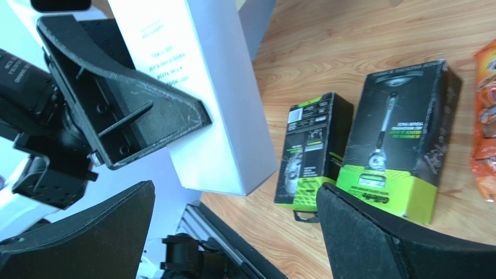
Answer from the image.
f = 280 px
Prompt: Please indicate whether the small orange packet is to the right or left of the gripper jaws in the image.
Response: right

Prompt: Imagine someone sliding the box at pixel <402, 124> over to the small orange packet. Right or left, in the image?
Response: right

